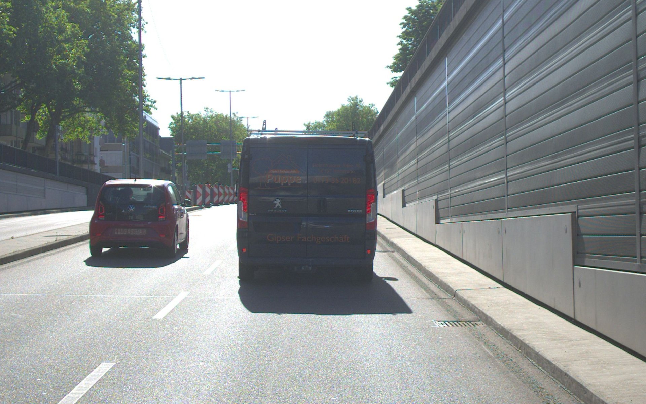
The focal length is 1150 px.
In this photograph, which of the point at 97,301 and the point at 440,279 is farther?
the point at 440,279

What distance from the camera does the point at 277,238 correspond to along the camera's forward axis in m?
16.1

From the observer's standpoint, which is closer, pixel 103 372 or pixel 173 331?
pixel 103 372

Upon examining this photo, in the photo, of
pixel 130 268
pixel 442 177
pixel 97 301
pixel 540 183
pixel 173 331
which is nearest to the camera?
pixel 173 331

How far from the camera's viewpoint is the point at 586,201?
10.9m

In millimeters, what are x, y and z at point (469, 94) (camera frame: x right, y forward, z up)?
(2486, 19285, 1721)

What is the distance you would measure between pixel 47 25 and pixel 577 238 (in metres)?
60.2

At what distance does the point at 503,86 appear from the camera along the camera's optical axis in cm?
1564

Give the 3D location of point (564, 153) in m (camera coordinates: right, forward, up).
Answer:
(2.51, 11.85, 0.45)

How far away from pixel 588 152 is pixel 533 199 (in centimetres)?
289

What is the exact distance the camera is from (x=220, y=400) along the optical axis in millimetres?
8059

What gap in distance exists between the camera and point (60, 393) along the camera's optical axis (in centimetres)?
834

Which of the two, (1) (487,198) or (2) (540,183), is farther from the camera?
(1) (487,198)

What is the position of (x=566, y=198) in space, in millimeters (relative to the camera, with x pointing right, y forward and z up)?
(2512, 11772, -1)

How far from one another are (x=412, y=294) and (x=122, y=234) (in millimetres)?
7138

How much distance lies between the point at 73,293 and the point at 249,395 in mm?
7416

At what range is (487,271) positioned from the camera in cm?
1760

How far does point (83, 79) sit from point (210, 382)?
67.8 metres

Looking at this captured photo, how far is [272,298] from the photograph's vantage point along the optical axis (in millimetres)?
15042

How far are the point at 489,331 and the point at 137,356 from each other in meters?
3.79

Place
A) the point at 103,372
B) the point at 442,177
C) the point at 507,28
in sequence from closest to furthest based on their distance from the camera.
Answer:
the point at 103,372
the point at 507,28
the point at 442,177

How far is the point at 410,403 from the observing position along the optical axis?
803 centimetres

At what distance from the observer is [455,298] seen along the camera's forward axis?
15.2 metres
